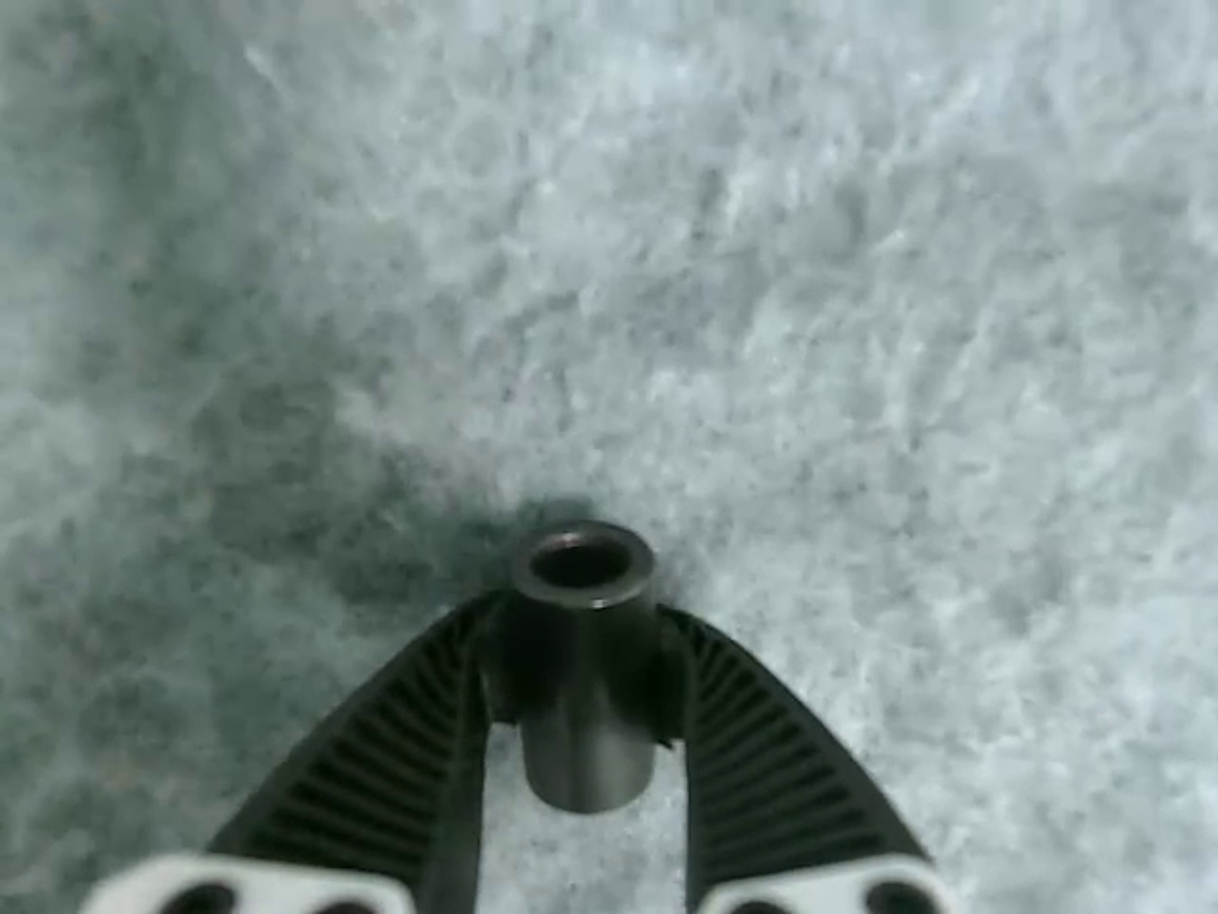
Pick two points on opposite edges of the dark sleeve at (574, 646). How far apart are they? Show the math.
Actual size: about 3.8 cm
Edge pixels: (540, 538), (623, 803)
Size in the image = sqrt((623 - 540)^2 + (803 - 538)^2) = 278 px
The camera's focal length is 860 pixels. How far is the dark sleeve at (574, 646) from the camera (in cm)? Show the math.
Distance from the camera = focal length * actual size / size in the image = 860 * 3.8 / 278 = 11.8 cm
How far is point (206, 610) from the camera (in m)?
0.13
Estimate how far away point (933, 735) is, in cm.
12.0
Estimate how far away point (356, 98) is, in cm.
12.5
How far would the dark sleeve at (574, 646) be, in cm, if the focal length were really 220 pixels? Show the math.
Distance from the camera = focal length * actual size / size in the image = 220 * 3.8 / 278 = 3.0 cm
